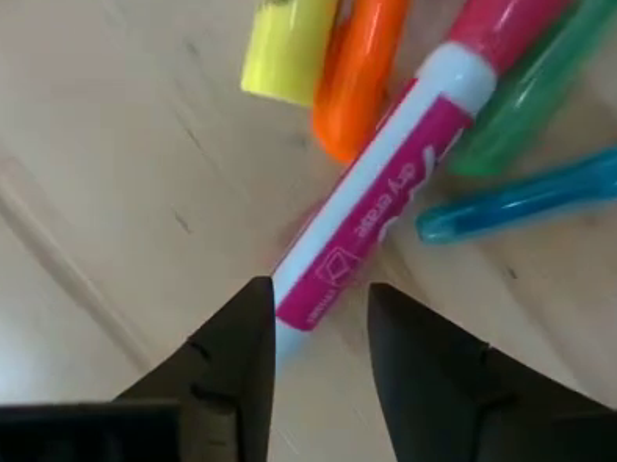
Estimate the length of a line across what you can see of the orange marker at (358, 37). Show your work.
Physical span ≈ 1.5 cm
Edges: (336, 30), (397, 49)
Span in pixels = √((397 − 336)² + (49 − 30)²) = 64 px
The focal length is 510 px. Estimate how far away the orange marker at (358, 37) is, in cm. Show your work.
Distance = focal length × physical span / span in pixels = 510 × 1.5 / 64 = 12.0 cm
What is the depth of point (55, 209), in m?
0.15
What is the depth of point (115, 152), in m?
0.14
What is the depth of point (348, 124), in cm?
12.2
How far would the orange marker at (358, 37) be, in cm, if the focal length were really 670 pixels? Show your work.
Distance = focal length × physical span / span in pixels = 670 × 1.5 / 64 = 15.7 cm
